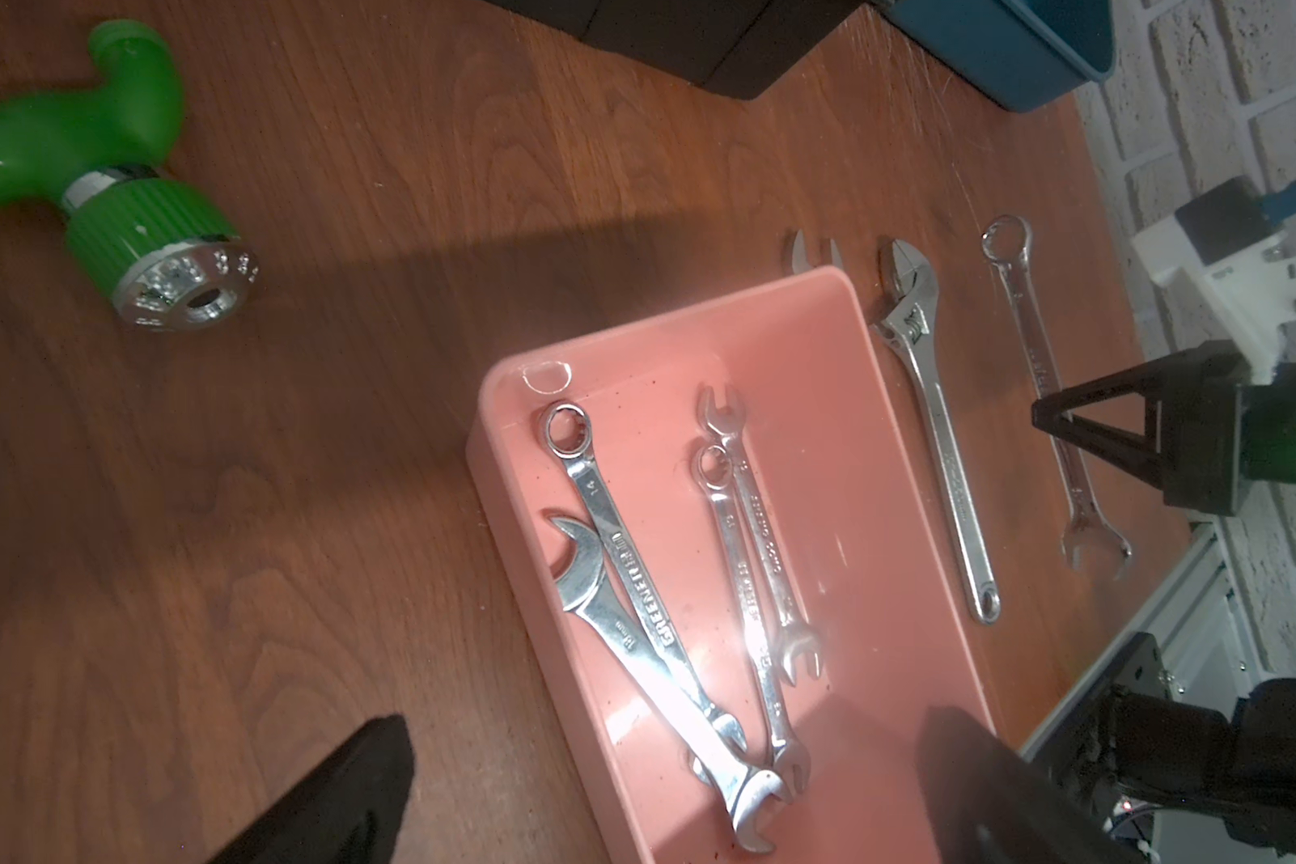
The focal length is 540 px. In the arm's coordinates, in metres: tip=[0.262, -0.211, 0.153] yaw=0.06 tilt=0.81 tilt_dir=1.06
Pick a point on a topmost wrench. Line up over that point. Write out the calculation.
Topmost wrench: at (577, 455)
Spot straight below the gripper: (496, 611)
Error right in the picture ≈ 0.029 m
Error up in the picture ≈ 0.058 m
Picture right, in the arm's axes = (cos(yaw), sin(yaw)) = (cos(0.06), sin(0.06)) = (0.998, 0.060)
Picture up, in the arm's axes = (-sin(yaw), cos(yaw)) = (-0.060, 0.998)
Move = error right × picture right + error up × picture up = 0.029 × (0.998, 0.060) + 0.058 × (-0.060, 0.998) = (0.025, 0.060) m
Goal = tip + move = (0.262, -0.211) + (0.025, 0.060) = (0.287, -0.151) m
Length of the move = √(0.025² + 0.060²) = 0.065 m
Lined up to begin with (within 0.02 m)? 0.065 ≥ 0.02, so no
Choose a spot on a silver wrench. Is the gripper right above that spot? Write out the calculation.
Silver wrench: at (587, 594)
Spot straight below the gripper: (496, 611)
Error right in the picture ≈ 0.035 m
Error up in the picture ≈ 0.005 m
Picture right, in the arm's axes = (cos(yaw), sin(yaw)) = (cos(0.06), sin(0.06)) = (0.998, 0.060)
Picture up, in the arm's axes = (-sin(yaw), cos(yaw)) = (-0.060, 0.998)
Move = error right × picture right + error up × picture up = 0.035 × (0.998, 0.060) + 0.005 × (-0.060, 0.998) = (0.035, 0.007) m
Goal = tip + move = (0.262, -0.211) + (0.035, 0.007) = (0.297, -0.204) m
Length of the move = √(0.035² + 0.007²) = 0.036 m
Lined up (within 0.02 m)? 0.036 ≥ 0.02, so no
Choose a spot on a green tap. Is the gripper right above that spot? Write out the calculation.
Green tap: at (69, 149)
Spot straight below the gripper: (496, 611)
Error right in the picture ≈ -0.129 m
Error up in the picture ≈ 0.129 m
Picture right, in the arm's axes = (cos(yaw), sin(yaw)) = (cos(0.06), sin(0.06)) = (0.998, 0.060)
Picture up, in the arm's axes = (-sin(yaw), cos(yaw)) = (-0.060, 0.998)
Move = error right × picture right + error up × picture up = -0.129 × (0.998, 0.060) + 0.129 × (-0.060, 0.998) = (-0.136, 0.121) m
Goal = tip + move = (0.262, -0.211) + (-0.136, 0.121) = (0.126, -0.090) m
Length of the move = √((-0.136)² + 0.121²) = 0.182 m
Lined up (within 0.02 m)? 0.182 ≥ 0.02, so no
